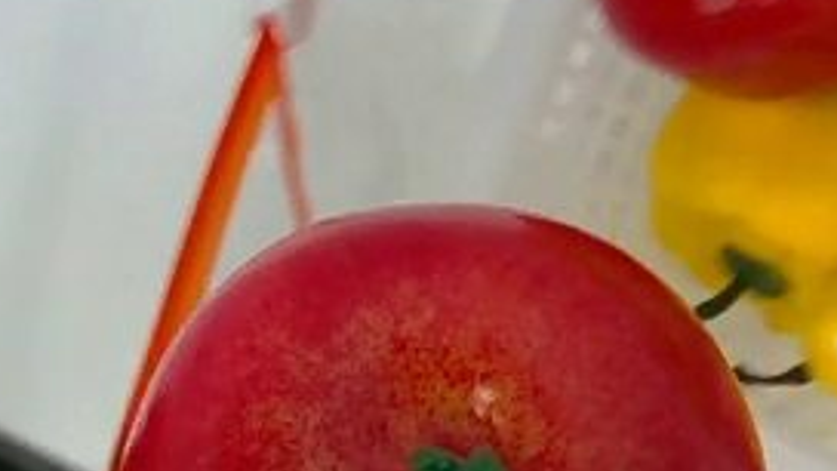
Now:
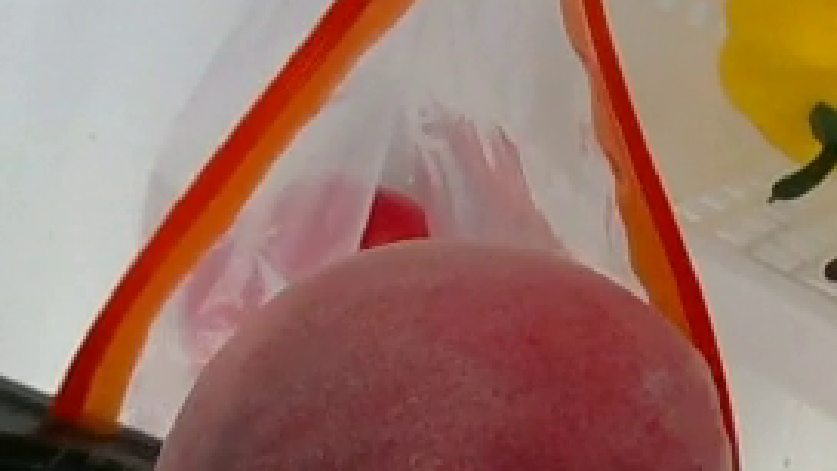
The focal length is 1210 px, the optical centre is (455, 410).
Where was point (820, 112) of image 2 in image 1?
[728, 251]
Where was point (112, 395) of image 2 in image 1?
moved
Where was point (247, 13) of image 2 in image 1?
[262, 175]
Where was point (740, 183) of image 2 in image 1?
hidden
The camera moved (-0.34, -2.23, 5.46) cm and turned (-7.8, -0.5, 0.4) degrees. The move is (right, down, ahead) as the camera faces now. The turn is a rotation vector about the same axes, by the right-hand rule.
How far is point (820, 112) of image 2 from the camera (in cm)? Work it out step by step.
In image 1: (728, 251)
Lens distortion: small
Corrected for the turn = (728, 251) rotated by (7.8, 0.5, -0.4) degrees = (745, 77)
Disparity in x = 745 - 820 = -75 px
Pixels from centre = 745 - 455 = 290 px
Depth = (focal length * move right - pixels from centre * move ahead) / disparity = (1210 * (-0.34) - 290 * 5.46) / (-75) = (-411.4 - 1583.4) / (-75) = -1994.8 / (-75) = 26.6 cm
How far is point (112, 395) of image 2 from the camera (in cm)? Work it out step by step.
In image 1: it moved, so can't triangulate
Estimated depth: about 16.2 cm
